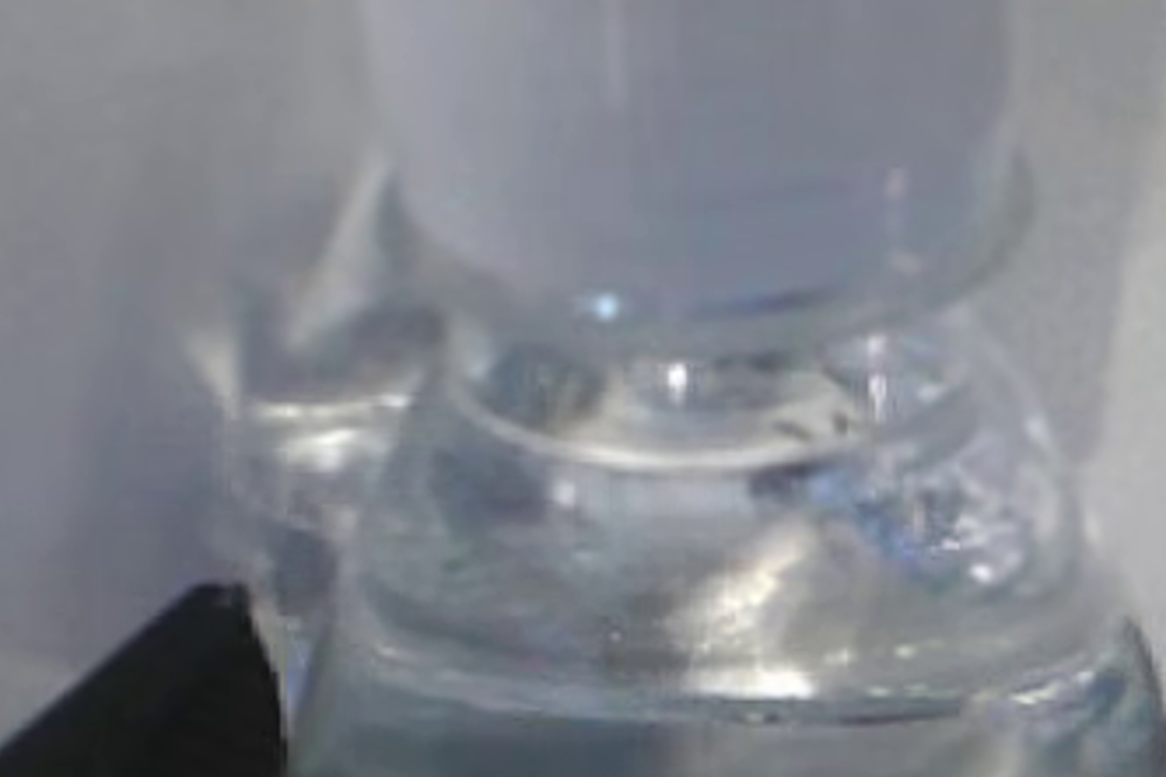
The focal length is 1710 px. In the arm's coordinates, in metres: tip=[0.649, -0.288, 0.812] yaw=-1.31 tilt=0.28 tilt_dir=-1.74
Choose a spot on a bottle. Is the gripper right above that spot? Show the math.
Bottle: at (702, 222)
Spot straight below the gripper: (724, 632)
Gap right in the image ≈ 0.002 m
Gap up in the image ≈ 0.025 m
Image right, in the arm's axes = (cos(yaw), sin(yaw)) = (cos(-1.31), sin(-1.31)) = (0.258, -0.966)
Image up, in the arm's axes = (-sin(yaw), cos(yaw)) = (0.966, 0.258)
Move = gap right * image right + gap up * image up = 0.002 * (0.258, -0.966) + 0.025 * (0.966, 0.258) = (0.025, 0.005) m
New position = tip + move = (0.649, -0.288) + (0.025, 0.005) = (0.674, -0.283) m
Distance to move = sqrt(0.025^2 + 0.005^2) = 0.025 m
Lined up (within 0.02 m)? 0.025 >= 0.02, so no
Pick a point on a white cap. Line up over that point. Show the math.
White cap: at (684, 29)
Spot straight below the gripper: (724, 632)
Gap right in the image ≈ 0.001 m
Gap up in the image ≈ 0.039 m
Image right, in the arm's axes = (cos(yaw), sin(yaw)) = (cos(-1.31), sin(-1.31)) = (0.258, -0.966)
Image up, in the arm's axes = (-sin(yaw), cos(yaw)) = (0.966, 0.258)
Move = gap right * image right + gap up * image up = 0.001 * (0.258, -0.966) + 0.039 * (0.966, 0.258) = (0.038, 0.009) m
New position = tip + move = (0.649, -0.288) + (0.038, 0.009) = (0.687, -0.279) m
Distance to move = sqrt(0.038^2 + 0.009^2) = 0.039 m
Lined up before moving (within 0.02 m)? 0.039 >= 0.02, so no
